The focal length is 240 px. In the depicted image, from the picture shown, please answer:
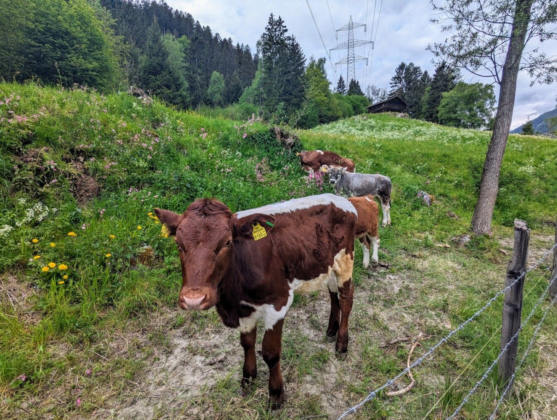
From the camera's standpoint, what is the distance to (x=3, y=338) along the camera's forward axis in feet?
9.03

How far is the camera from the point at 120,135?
630 centimetres

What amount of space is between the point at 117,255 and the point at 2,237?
148cm

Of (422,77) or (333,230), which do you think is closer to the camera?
(333,230)

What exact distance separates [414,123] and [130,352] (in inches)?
1279

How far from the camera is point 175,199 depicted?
5.39 metres

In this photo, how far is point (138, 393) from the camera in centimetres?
269

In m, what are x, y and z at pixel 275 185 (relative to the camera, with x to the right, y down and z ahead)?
(-0.09, -0.80, 7.70)

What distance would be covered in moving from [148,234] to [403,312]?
490 centimetres

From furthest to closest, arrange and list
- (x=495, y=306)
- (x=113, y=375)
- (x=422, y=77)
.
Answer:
1. (x=422, y=77)
2. (x=495, y=306)
3. (x=113, y=375)

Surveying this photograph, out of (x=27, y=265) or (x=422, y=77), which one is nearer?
(x=27, y=265)

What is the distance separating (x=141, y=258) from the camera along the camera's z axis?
14.0 ft

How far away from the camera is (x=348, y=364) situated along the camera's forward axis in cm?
316

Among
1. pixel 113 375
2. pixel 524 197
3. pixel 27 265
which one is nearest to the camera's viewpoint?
pixel 113 375

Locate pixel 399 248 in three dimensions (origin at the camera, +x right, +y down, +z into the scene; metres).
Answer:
(3.36, 1.07, 6.57)

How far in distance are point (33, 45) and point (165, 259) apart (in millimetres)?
34777

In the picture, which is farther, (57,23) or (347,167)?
(57,23)

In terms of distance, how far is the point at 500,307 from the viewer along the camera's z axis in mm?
4062

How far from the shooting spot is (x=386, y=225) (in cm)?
790

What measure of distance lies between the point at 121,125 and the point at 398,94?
8998 centimetres

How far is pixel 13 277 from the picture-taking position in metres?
3.33

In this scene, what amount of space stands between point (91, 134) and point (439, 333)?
8.34m

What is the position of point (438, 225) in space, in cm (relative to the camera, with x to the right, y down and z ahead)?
(541, 51, 801)
